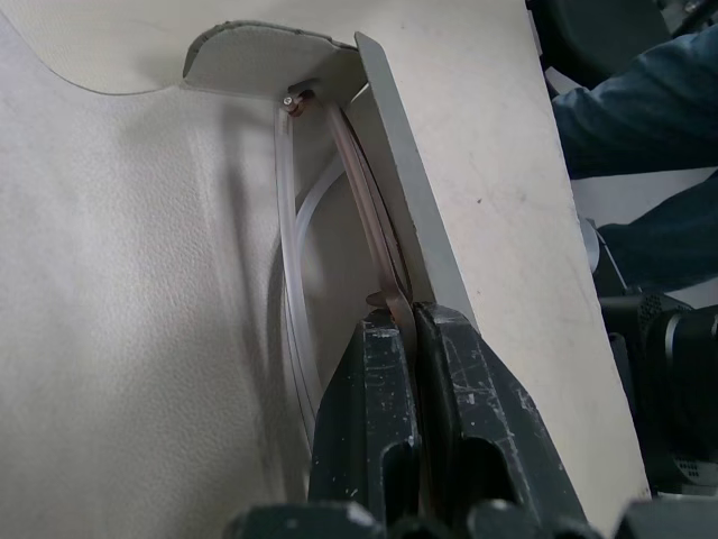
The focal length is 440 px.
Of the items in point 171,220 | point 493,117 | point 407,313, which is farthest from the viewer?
point 493,117

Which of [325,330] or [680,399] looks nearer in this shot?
[325,330]

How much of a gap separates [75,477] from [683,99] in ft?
2.173

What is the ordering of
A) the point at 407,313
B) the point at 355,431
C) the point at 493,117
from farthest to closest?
the point at 493,117
the point at 407,313
the point at 355,431

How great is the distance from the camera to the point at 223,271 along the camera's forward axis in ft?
0.377

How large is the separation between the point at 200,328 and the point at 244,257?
0.023m

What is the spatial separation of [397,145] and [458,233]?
0.071 meters

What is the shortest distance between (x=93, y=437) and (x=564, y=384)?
0.156 m

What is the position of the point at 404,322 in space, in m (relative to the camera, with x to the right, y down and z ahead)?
(0.009, 0.010, 0.089)

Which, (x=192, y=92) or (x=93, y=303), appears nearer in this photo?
(x=93, y=303)

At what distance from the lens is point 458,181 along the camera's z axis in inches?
7.31

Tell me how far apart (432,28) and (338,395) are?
7.92 inches

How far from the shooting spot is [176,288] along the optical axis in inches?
4.23

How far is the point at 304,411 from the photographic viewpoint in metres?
0.105

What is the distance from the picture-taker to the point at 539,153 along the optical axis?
209 millimetres

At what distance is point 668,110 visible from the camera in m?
0.535

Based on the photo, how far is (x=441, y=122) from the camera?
0.193 m

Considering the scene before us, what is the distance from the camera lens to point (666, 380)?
235 millimetres

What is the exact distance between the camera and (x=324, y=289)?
0.122 metres

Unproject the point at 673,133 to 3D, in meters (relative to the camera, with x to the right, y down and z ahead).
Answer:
(0.389, -0.173, 0.545)

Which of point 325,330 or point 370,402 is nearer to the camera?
point 370,402

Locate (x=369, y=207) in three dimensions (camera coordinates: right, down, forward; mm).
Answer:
(2, -16, 108)

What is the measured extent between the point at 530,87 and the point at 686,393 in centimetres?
17.7
